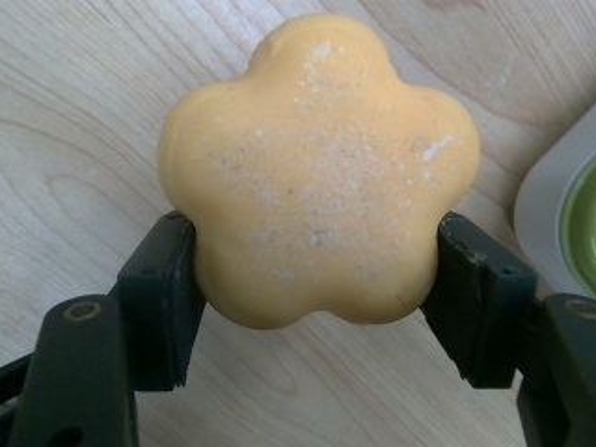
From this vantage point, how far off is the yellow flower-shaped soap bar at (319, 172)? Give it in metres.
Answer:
around 0.072 metres
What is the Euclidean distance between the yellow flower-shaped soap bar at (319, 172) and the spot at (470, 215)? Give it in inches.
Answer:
around 3.5 inches
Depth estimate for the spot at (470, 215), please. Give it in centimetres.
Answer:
around 14.0 centimetres
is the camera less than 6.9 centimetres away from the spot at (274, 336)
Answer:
nope
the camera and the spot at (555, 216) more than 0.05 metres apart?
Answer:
yep
